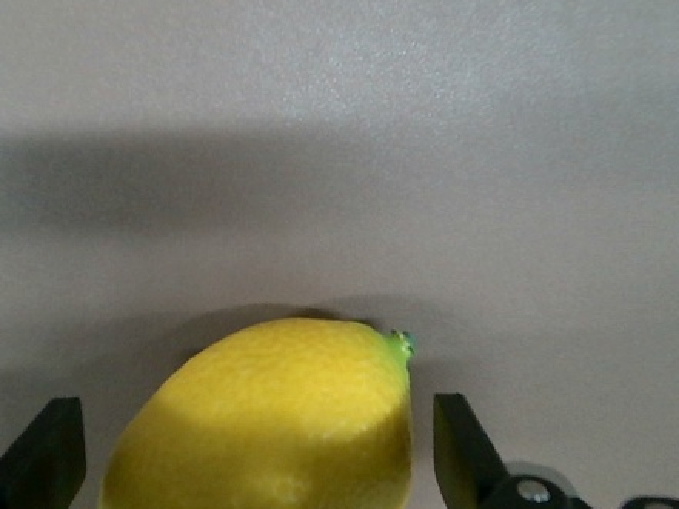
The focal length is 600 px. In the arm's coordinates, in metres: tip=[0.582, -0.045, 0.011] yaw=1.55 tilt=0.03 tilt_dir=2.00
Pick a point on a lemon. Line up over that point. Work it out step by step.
Lemon: at (260, 440)
Going straight down, the gripper lands at: (260, 405)
Gap right in the image ≈ 0.002 m
Gap up in the image ≈ 0.009 m (measured parallel to the ground, though from here the point appears below the landing spot)
Image right, in the arm's axes = (cos(yaw), sin(yaw)) = (cos(1.55), sin(1.55)) = (0.021, 1.000)
Image up, in the arm's axes = (-sin(yaw), cos(yaw)) = (-1.000, 0.021)
Move = gap right * image right + gap up * image up = 0.002 * (0.021, 1.000) + 0.009 * (-1.000, 0.021) = (-0.009, 0.002) m
Goal = tip + move = (0.582, -0.045) + (-0.009, 0.002) = (0.573, -0.043) m
Distance to move = sqrt((-0.009)^2 + 0.002^2) = 0.009 m
Lined up already (within 0.02 m)? 0.009 < 0.02, so yes
